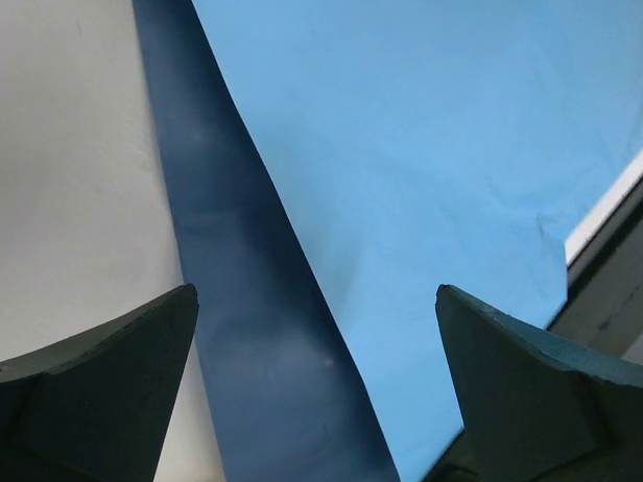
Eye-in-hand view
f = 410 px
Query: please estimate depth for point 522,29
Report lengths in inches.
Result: It's roughly 9.1 inches from the lens.
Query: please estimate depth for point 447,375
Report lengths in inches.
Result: It's roughly 10.8 inches from the lens.
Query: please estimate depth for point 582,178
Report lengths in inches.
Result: It's roughly 11.8 inches from the lens.
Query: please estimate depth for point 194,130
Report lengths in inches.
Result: It's roughly 7.4 inches from the lens.
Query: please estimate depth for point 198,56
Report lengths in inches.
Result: It's roughly 7.0 inches from the lens.
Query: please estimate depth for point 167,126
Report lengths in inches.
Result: It's roughly 7.2 inches from the lens.
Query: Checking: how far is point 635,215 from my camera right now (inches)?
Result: Depth: 13.4 inches.
